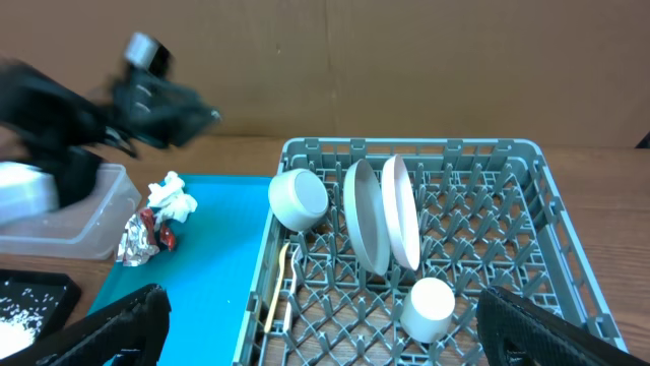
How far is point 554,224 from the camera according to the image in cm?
53.5

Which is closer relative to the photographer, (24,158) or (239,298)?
(24,158)

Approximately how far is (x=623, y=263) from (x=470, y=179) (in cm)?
27.7

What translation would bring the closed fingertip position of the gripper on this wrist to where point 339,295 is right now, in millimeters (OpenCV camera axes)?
(30, 157, 461)

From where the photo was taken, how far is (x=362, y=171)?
20.57 inches

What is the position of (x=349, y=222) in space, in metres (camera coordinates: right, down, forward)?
(0.038, 0.055, 0.449)

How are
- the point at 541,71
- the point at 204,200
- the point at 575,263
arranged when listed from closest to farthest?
1. the point at 575,263
2. the point at 541,71
3. the point at 204,200

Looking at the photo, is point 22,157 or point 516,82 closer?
point 22,157

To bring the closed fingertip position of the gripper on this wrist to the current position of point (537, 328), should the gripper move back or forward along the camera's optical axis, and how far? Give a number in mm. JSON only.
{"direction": "back", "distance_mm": 25}

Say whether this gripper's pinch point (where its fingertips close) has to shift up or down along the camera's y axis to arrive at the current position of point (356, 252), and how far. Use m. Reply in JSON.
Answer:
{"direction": "down", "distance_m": 0.064}

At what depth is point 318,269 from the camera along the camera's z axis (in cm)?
58.6

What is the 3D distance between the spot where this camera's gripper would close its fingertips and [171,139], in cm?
39.3

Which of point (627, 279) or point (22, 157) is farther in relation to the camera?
point (627, 279)

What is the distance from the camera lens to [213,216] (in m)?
0.700

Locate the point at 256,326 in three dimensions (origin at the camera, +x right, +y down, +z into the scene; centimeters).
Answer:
(-9.8, 21.6, 48.9)

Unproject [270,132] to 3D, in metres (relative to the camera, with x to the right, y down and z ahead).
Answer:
(-0.130, -0.124, 0.836)

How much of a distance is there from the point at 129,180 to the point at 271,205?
35.3 centimetres

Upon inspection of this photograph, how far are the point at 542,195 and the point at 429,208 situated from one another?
0.641 ft

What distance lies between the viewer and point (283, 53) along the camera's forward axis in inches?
25.91

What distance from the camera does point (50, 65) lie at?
0.788 meters

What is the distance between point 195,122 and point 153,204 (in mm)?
352

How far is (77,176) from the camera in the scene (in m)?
0.396

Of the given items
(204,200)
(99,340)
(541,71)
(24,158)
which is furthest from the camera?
(204,200)

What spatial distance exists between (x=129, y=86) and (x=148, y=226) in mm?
352

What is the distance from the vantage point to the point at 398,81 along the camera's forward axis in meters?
0.668

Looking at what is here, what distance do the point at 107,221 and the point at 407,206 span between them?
0.575 meters

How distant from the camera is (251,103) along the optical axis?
30.34 inches
